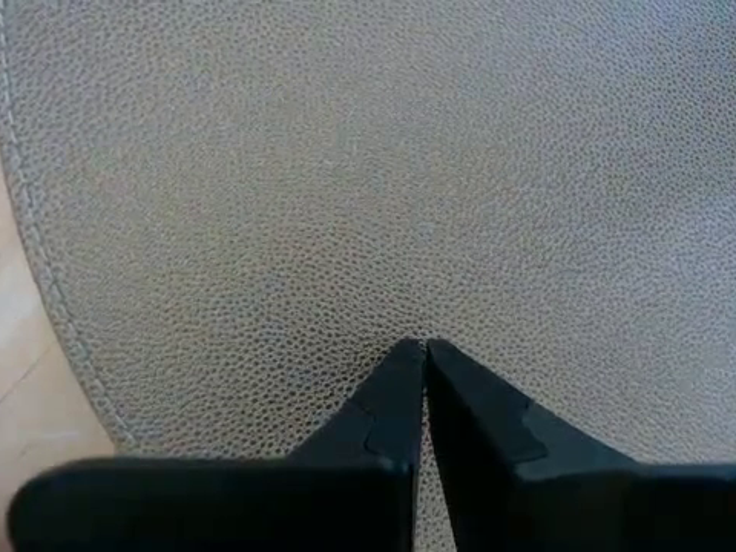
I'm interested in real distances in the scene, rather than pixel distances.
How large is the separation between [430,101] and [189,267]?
0.065m

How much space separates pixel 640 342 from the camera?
0.392ft

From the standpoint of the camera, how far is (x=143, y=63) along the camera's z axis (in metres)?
0.104

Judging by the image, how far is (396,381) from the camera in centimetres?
8.3

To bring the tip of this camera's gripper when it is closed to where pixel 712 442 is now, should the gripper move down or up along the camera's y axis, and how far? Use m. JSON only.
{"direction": "down", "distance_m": 0.020}

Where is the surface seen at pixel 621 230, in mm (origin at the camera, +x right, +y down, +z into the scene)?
(62, -11, 121)

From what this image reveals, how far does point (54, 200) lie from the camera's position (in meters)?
0.098

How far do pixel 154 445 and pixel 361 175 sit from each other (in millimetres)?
71

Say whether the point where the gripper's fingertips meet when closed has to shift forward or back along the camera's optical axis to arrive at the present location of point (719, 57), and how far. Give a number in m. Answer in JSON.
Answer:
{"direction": "forward", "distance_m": 0.020}

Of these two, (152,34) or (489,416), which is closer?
(489,416)

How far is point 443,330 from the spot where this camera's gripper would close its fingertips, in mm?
11

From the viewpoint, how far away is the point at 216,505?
3.4 cm

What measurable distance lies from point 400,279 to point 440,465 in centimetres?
4.3

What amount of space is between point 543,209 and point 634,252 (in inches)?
1.01

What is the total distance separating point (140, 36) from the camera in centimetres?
10.4

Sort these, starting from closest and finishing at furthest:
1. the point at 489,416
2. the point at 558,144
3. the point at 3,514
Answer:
1. the point at 489,416
2. the point at 3,514
3. the point at 558,144

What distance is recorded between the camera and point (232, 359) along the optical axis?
0.335 feet

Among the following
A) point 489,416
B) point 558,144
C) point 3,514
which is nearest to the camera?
point 489,416

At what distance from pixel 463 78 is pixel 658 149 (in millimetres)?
53

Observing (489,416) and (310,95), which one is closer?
(489,416)

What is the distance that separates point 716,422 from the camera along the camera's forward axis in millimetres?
121

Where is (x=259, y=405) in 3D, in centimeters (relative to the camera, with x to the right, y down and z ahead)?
(-2.2, 2.7, 10.2)

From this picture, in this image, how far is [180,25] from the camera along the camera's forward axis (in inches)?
4.18

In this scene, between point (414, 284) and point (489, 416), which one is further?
point (414, 284)

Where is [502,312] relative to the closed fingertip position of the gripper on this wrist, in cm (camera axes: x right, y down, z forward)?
(2.1, -1.2, 0.5)

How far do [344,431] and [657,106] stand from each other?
0.116m

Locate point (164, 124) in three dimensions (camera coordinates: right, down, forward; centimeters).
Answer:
(-4.3, -3.2, 10.4)
